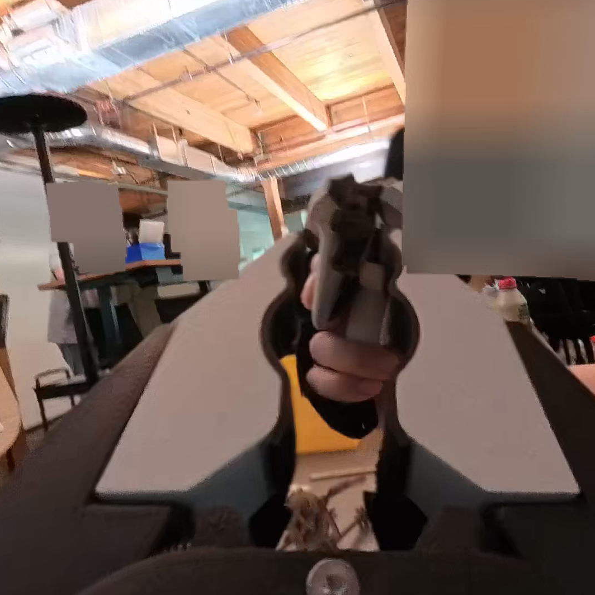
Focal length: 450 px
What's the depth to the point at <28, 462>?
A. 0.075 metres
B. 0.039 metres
A. 0.075 metres
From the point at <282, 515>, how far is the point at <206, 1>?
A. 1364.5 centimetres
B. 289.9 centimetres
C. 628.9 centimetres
B. 289.9 centimetres
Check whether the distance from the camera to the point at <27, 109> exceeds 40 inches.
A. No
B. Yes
B. Yes
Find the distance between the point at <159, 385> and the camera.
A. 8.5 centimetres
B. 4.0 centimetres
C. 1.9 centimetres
A. 8.5 centimetres
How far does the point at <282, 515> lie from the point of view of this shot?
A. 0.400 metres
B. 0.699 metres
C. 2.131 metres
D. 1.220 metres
A. 0.400 metres
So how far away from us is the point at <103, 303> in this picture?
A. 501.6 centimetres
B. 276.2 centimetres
B. 276.2 centimetres
